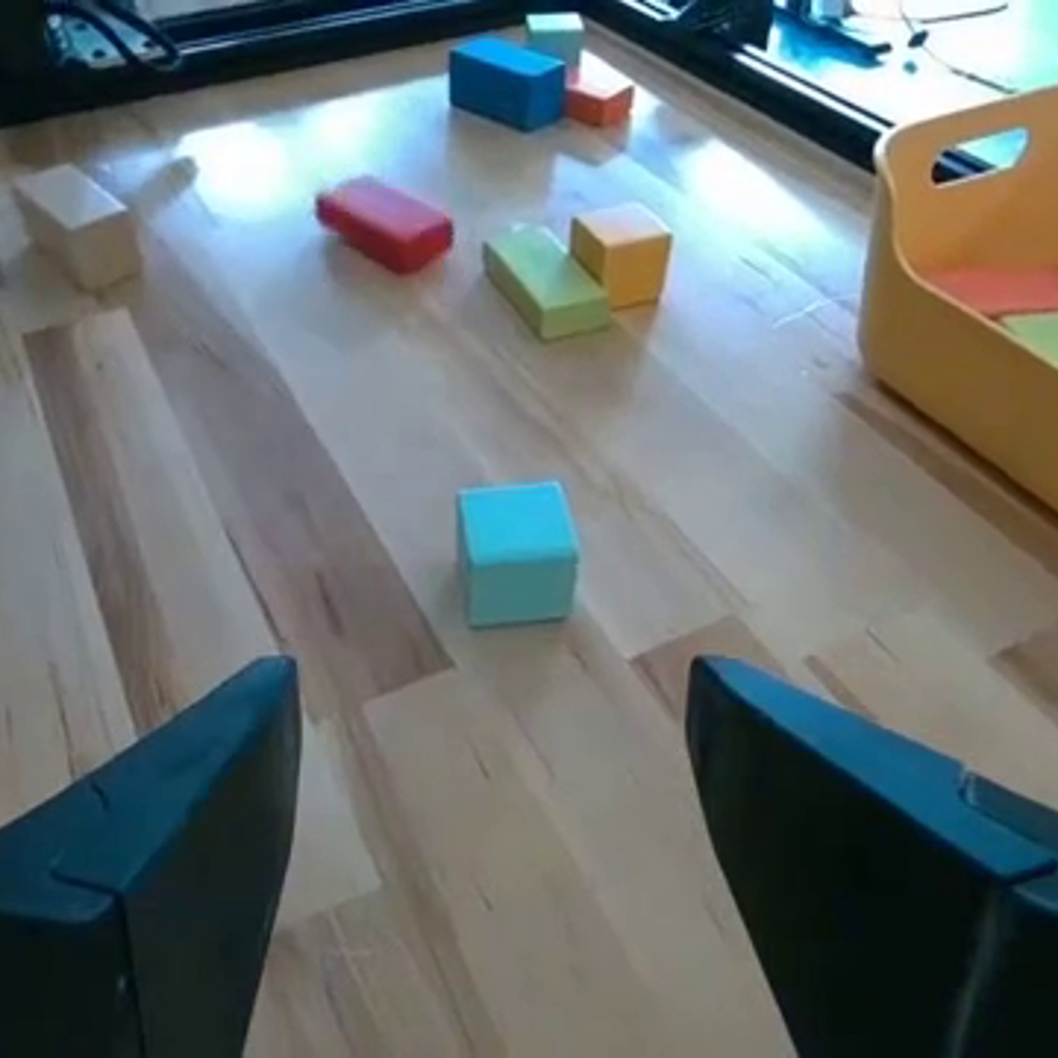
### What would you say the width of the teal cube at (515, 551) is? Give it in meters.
0.031 meters

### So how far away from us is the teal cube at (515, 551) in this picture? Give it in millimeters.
258 millimeters

